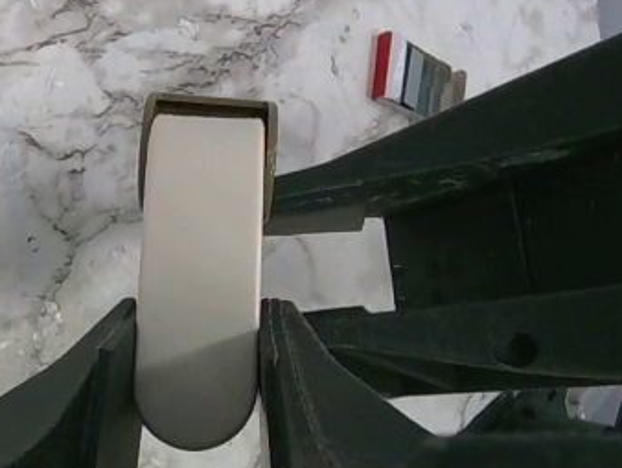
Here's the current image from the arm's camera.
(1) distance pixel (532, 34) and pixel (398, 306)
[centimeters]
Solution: 40.0 cm
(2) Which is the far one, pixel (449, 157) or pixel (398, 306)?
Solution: Pixel (398, 306)
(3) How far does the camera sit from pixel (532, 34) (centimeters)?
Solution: 56.3 cm
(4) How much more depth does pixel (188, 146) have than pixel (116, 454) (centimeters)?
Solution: 3.5 cm
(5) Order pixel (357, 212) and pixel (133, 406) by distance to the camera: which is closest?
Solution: Pixel (133, 406)
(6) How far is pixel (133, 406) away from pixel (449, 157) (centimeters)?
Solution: 9.6 cm
